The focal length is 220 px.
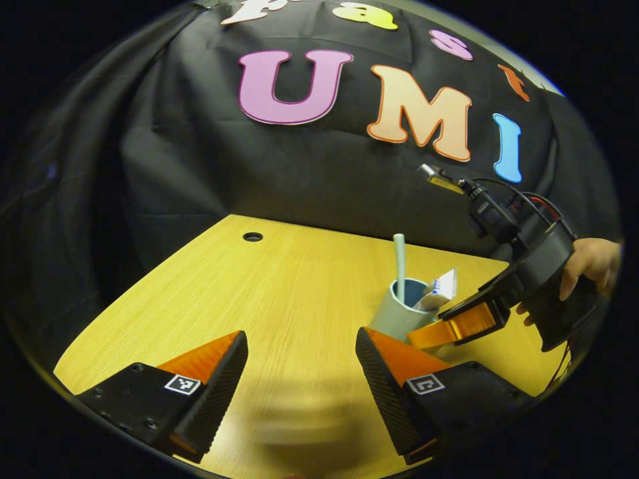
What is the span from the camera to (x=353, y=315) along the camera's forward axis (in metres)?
0.321

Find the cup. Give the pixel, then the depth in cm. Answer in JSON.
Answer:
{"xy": [396, 315], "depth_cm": 23.5}

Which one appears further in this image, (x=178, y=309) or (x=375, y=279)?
(x=375, y=279)

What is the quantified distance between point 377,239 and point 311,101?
0.501 m

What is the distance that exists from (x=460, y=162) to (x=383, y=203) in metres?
0.314

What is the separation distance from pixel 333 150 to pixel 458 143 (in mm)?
404

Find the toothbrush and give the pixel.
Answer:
(399, 267)

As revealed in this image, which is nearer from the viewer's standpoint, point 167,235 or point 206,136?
point 206,136

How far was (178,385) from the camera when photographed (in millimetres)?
54

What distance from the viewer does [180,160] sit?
498mm

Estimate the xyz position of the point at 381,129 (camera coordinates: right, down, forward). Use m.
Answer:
(0.175, -0.340, 0.491)

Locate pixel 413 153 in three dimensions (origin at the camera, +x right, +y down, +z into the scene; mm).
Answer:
(271, -279, 522)

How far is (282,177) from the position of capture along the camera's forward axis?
22.51 inches

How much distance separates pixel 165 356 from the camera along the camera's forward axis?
0.167m

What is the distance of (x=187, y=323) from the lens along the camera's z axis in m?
0.229

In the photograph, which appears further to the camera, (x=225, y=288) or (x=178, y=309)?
(x=225, y=288)

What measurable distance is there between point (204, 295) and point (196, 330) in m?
0.078

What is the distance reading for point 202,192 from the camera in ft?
1.852

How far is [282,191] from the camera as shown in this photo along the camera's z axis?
1.951 ft

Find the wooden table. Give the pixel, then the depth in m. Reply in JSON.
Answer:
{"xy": [278, 293], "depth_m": 0.342}

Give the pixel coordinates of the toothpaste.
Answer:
(440, 287)
